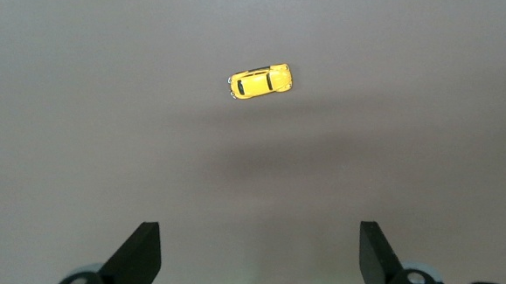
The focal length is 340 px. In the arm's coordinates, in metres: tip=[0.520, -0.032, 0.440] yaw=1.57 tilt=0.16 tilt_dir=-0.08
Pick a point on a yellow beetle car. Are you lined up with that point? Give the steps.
Yellow beetle car: at (266, 79)
Going straight down, the gripper lands at: (279, 75)
Error right in the image ≈ -0.021 m
Error up in the image ≈ -0.007 m
Image right, in the arm's axes = (cos(yaw), sin(yaw)) = (cos(1.57), sin(1.57)) = (0.001, 1.000)
Image up, in the arm's axes = (-sin(yaw), cos(yaw)) = (-1.000, 0.001)
Move = error right · image right + error up · image up = -0.021 · (0.001, 1.000) + (-0.007) · (-1.000, 0.001) = (0.007, -0.021) m
Goal = tip + move = (0.520, -0.032) + (0.007, -0.021) = (0.527, -0.053) m
Length of the move = √(0.007² + (-0.021)²) = 0.022 m
Lined up (within 0.02 m)? 0.022 ≥ 0.02, so no
